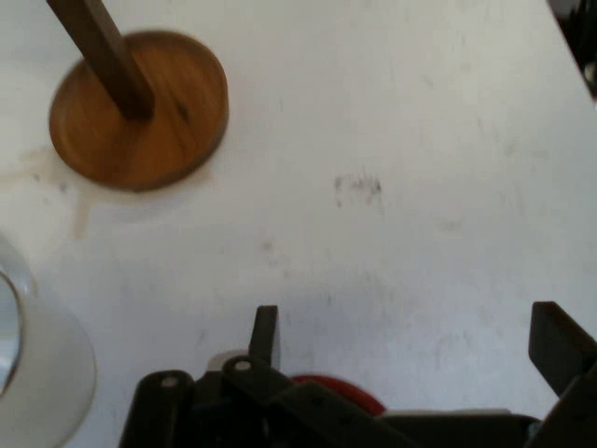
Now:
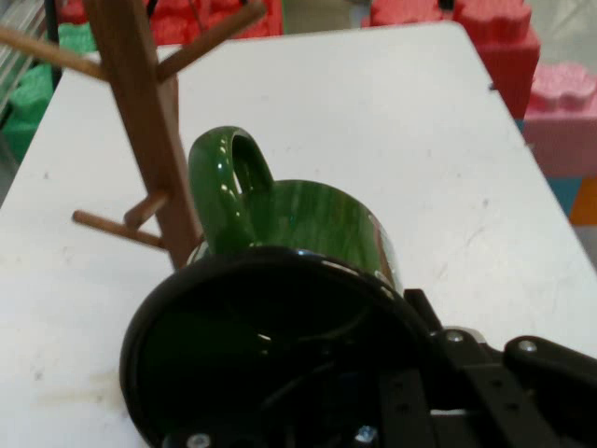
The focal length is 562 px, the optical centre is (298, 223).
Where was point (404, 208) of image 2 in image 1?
out of view
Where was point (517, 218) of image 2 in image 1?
out of view
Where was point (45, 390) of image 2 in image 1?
out of view
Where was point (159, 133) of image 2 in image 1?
out of view
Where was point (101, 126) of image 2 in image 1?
out of view
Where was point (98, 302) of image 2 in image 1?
[17, 86]
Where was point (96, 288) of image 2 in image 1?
[13, 73]
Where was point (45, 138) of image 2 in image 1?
out of view
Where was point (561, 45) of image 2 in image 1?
out of view
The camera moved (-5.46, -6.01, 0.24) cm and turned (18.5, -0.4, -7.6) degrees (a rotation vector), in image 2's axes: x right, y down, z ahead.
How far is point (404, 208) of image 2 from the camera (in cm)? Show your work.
Match in image 1: out of view, so can't triangulate
Depth ≈ 59.0 cm
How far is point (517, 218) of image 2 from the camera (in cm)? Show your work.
Match in image 1: out of view, so can't triangulate
Depth ≈ 56.6 cm
